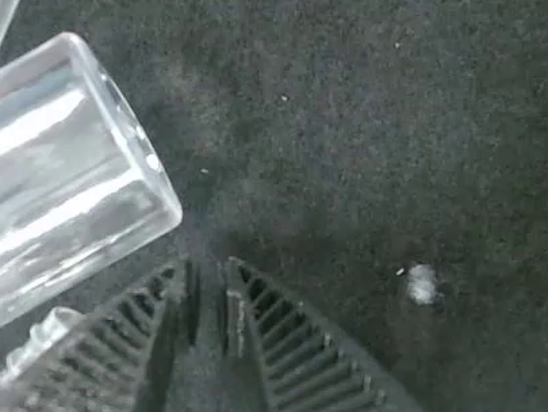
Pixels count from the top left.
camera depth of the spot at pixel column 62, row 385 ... 9.4 cm.
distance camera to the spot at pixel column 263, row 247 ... 14.0 cm.
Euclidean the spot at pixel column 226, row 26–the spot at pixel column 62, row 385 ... 8.5 cm.
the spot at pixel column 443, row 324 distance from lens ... 14.1 cm.
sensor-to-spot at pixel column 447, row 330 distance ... 14.1 cm.
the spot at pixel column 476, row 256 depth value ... 14.1 cm.
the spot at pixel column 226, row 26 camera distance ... 14.0 cm.
